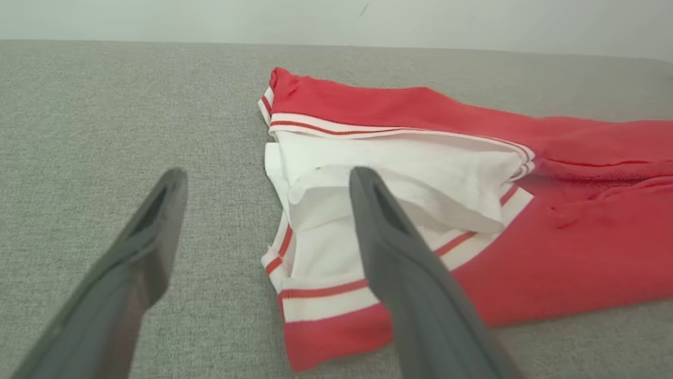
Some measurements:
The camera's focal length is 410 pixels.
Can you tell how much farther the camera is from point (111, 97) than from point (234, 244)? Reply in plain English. Relative to the camera, point (111, 97) is deeper than point (234, 244) by 3.2 inches.
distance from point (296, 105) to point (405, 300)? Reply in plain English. The 3D distance between point (296, 105) and point (405, 300) comes to 8.7 inches.
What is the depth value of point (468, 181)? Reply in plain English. The distance between the lens and point (468, 181) is 9.1 inches.
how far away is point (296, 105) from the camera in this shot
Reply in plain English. In camera coordinates, point (296, 105) has a depth of 11.1 inches.
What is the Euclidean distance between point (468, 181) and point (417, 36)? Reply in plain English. The segment joining point (468, 181) and point (417, 36) has a length of 19.9 inches.
